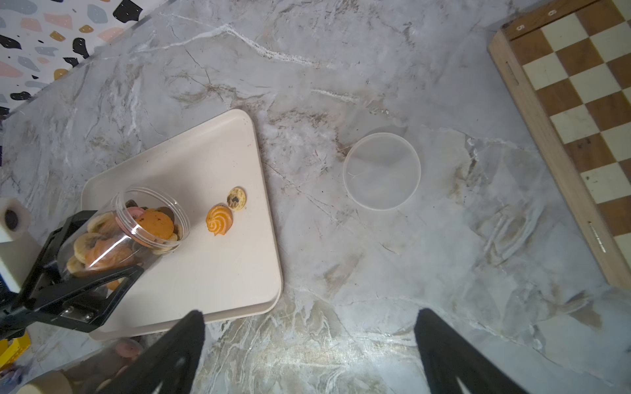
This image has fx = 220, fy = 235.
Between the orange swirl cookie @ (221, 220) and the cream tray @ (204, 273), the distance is 3.1 inches.
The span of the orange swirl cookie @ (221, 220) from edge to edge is 1.5 inches.
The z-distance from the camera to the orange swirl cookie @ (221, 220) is 12.2 inches.
